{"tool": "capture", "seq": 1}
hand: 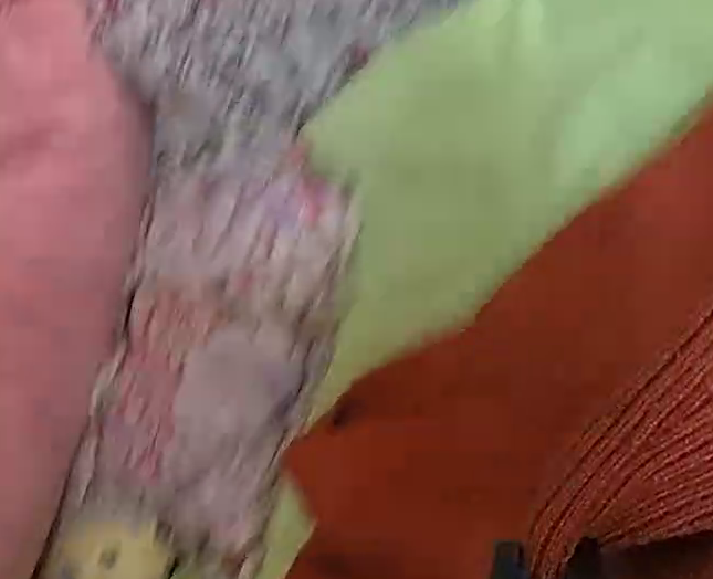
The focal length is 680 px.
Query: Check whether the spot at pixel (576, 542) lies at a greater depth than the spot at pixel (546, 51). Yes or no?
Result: No
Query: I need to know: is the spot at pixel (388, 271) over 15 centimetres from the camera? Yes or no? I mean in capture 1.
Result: Yes
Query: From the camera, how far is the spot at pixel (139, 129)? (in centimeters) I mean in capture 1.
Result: 61.4 centimetres or so.
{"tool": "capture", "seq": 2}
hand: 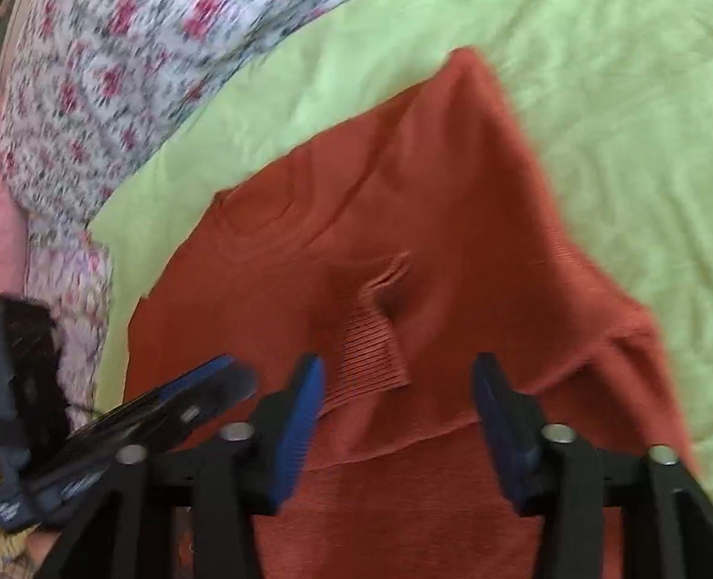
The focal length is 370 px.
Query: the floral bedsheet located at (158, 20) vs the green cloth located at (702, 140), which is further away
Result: The farther one is the floral bedsheet.
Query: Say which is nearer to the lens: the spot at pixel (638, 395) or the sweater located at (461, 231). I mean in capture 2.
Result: Closer: the spot at pixel (638, 395)
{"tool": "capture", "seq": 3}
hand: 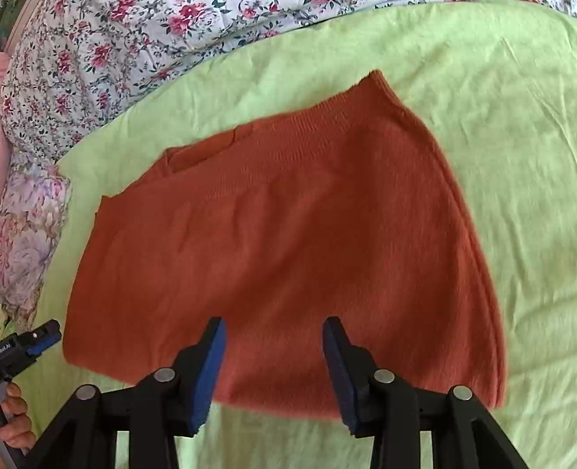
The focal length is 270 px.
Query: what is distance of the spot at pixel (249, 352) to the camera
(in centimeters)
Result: Its depth is about 18.1 centimetres.
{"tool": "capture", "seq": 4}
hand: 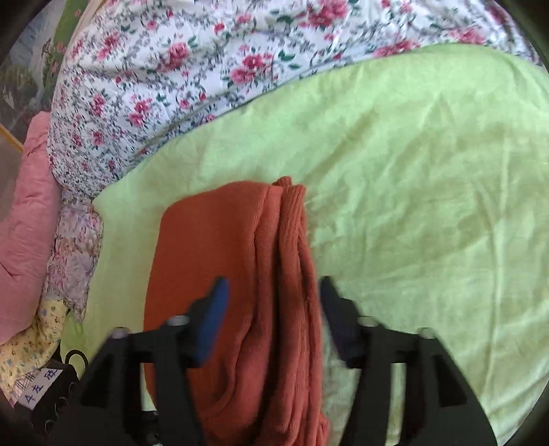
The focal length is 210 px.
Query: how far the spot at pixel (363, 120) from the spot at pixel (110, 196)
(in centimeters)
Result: Around 59.9 centimetres, point to point.
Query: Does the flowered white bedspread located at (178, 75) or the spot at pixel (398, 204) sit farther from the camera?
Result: The flowered white bedspread located at (178, 75) sits farther back.
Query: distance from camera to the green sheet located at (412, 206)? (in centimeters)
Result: Looks like 13.7 centimetres.
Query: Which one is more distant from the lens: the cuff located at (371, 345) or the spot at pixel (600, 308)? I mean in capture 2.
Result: The cuff located at (371, 345) is further away.
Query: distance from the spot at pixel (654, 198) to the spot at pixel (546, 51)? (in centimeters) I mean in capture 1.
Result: Somewhere around 14.5 centimetres.
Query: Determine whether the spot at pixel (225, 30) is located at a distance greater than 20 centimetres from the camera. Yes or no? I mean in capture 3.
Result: Yes
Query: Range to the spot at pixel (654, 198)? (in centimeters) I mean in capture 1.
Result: The depth is 17.9 centimetres.
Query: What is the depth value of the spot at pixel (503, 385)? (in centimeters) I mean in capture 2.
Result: Close to 9.2 centimetres.
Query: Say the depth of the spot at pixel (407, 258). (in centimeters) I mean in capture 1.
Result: Maybe 32.1 centimetres.
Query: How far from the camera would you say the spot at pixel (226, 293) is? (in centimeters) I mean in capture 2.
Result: Looks like 32.0 centimetres.
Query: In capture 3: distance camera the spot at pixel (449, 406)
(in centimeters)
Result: 6.0 centimetres or so.
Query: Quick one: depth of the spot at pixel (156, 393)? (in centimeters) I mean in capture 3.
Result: Approximately 6.2 centimetres.
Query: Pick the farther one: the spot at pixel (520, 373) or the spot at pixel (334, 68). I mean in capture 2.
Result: I'd go with the spot at pixel (334, 68).
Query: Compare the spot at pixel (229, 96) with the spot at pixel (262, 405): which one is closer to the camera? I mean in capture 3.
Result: That would be the spot at pixel (262, 405).
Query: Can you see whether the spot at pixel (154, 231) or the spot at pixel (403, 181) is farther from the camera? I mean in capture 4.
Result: The spot at pixel (154, 231), it's more distant.
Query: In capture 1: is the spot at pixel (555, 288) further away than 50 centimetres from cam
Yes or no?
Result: No
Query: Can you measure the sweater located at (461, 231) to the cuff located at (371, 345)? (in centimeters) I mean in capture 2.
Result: That's roughly 7.8 centimetres.
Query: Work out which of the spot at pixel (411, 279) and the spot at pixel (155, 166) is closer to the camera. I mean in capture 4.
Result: The spot at pixel (411, 279) is closer.
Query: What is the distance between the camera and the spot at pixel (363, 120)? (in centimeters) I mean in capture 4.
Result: About 17.6 centimetres.
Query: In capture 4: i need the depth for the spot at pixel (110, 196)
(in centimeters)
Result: Looks like 44.7 centimetres.
